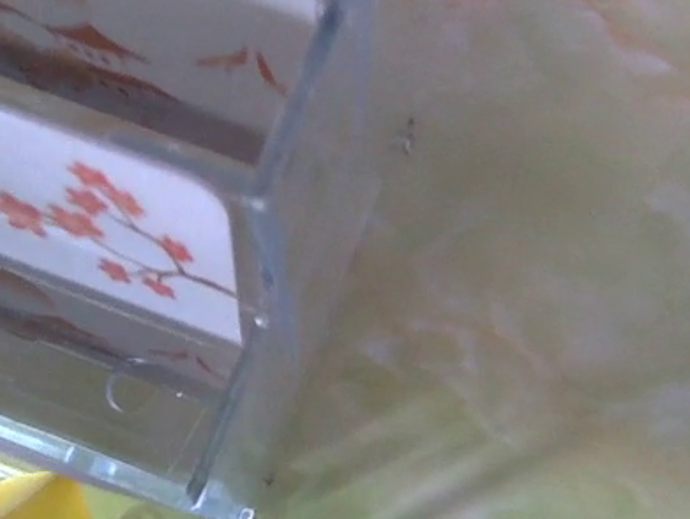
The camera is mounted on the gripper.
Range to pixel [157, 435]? 11.6 centimeters
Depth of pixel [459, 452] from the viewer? 11.7 centimeters
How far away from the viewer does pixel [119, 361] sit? 11.9 centimeters
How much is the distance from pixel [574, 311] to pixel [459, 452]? 3.2 centimeters
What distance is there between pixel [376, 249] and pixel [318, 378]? 2.5 centimeters
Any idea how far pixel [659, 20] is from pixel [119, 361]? 12.2 centimeters
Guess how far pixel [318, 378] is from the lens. 12.0 centimeters
